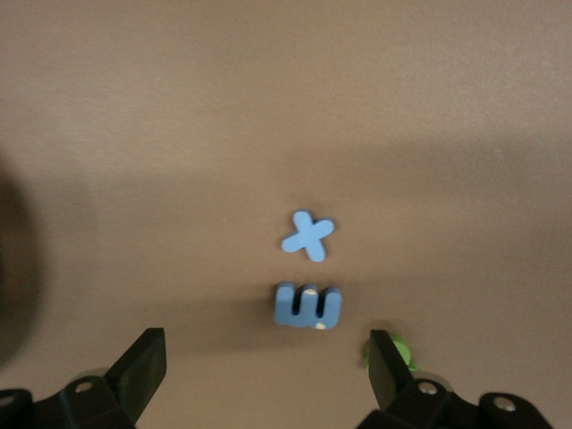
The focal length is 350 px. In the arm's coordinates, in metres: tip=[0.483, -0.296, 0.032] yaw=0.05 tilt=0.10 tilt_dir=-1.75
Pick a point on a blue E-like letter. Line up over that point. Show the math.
Blue E-like letter: at (307, 305)
Going straight down, the gripper lands at: (271, 317)
Offset right in the image ≈ 0.020 m
Offset up in the image ≈ 0.007 m
Image right, in the arm's axes = (cos(yaw), sin(yaw)) = (cos(0.05), sin(0.05)) = (0.999, 0.050)
Image up, in the arm's axes = (-sin(yaw), cos(yaw)) = (-0.050, 0.999)
Move = offset right · image right + offset up · image up = 0.020 · (0.999, 0.050) + 0.007 · (-0.050, 0.999) = (0.020, 0.008) m
Target = tip + move = (0.483, -0.296) + (0.020, 0.008) = (0.503, -0.288) m
Length of the move = √(0.020² + 0.008²) = 0.022 m
Lined up already (within 0.02 m)? 0.022 ≥ 0.02, so no
